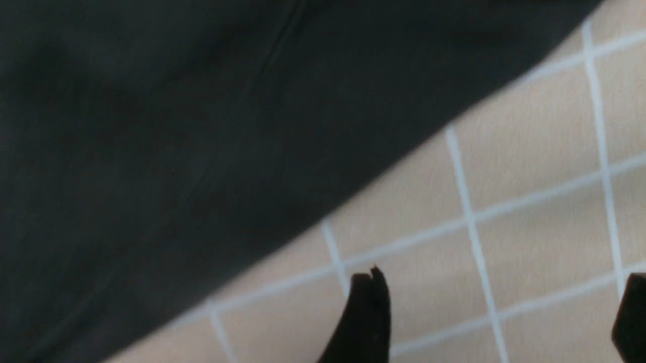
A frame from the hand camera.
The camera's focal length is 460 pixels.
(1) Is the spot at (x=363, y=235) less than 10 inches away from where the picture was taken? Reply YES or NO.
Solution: YES
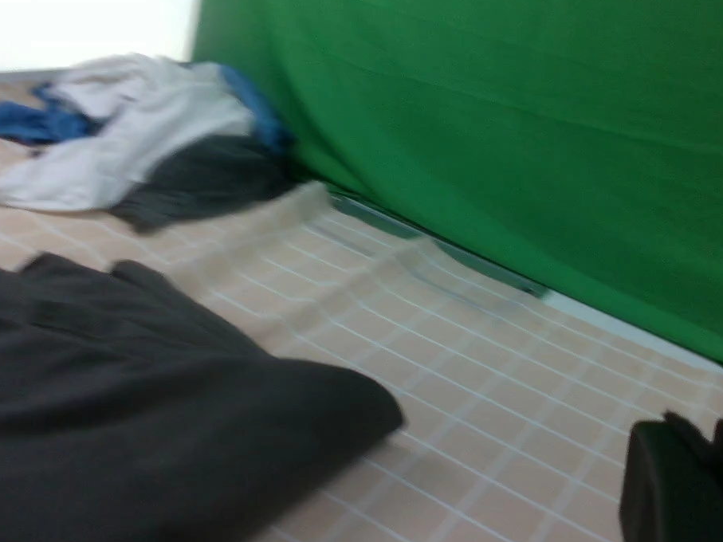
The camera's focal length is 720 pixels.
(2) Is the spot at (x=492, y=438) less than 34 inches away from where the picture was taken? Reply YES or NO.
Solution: YES
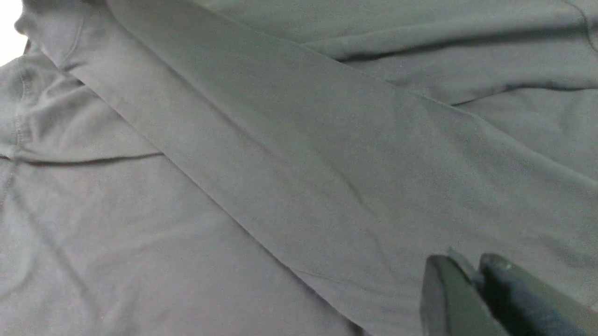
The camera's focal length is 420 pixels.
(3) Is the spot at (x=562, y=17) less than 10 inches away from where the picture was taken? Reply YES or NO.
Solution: NO
